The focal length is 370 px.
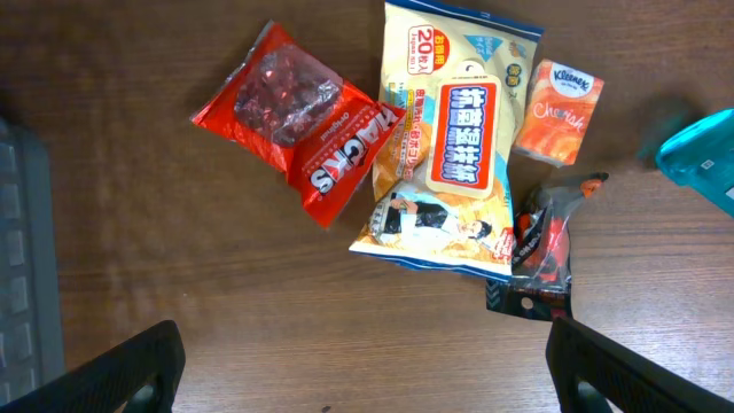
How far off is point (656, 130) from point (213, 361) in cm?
45.0

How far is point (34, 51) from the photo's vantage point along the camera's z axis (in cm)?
34.0

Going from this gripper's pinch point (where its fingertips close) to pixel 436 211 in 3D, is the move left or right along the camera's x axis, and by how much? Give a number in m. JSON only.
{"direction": "right", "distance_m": 0.052}

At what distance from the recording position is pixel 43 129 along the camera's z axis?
1.117 ft

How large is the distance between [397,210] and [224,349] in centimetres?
20.8

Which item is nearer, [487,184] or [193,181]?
[487,184]

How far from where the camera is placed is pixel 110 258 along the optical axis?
340 mm

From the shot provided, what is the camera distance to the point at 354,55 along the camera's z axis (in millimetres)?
334

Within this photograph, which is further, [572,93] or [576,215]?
[576,215]

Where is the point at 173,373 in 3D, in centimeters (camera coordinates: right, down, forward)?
(-4.8, 4.1, 9.1)

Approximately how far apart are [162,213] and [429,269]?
248mm

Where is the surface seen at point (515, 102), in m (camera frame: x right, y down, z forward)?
(0.117, -0.083, 0.293)

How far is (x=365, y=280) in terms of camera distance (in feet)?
1.100

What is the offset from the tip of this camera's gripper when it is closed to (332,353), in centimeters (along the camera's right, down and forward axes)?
(-3.1, 9.9, 24.1)

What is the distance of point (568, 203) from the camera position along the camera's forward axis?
0.941 ft

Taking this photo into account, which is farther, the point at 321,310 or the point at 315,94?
the point at 321,310

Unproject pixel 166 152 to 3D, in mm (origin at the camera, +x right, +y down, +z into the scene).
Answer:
(-184, -51, 339)

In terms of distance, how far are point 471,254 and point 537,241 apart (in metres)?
0.053

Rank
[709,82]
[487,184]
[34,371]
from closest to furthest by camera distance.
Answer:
[487,184] < [34,371] < [709,82]

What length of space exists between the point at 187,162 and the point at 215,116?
62 mm

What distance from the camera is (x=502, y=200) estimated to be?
28.3 cm

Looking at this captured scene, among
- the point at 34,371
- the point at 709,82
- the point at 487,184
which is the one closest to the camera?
the point at 487,184

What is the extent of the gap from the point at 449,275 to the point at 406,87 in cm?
16.7

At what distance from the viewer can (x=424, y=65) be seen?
0.303 meters

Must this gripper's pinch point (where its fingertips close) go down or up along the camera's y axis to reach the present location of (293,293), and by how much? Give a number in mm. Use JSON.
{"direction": "down", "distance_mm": 44}

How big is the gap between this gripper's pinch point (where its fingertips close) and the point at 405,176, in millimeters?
205

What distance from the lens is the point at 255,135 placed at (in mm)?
303
